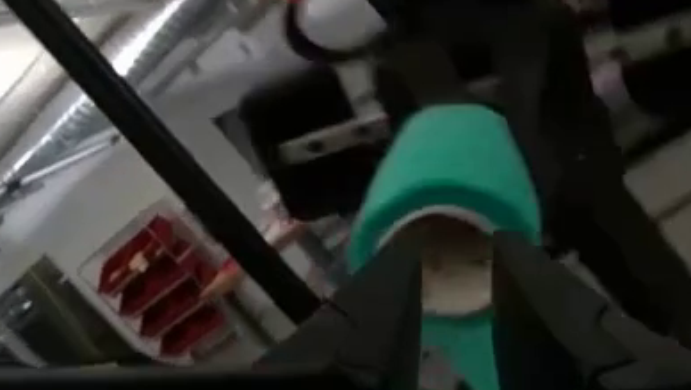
Question: which of point [417, 162] and point [31, 308] does the camera see from farther away
Answer: point [31, 308]

Question: Please tell me the depth of point [342, 91] as seen from the camera. [centimetres] No need to be exact. Say it as you would aloud.
Answer: twenty-one centimetres

Question: From the camera, how far is point [380, 198] (centimetres)? No need to be exact. Say it as you would aloud.
Answer: twelve centimetres

Question: Is point [15, 300] or is point [469, 0] the farther one from the camera?
Answer: point [15, 300]

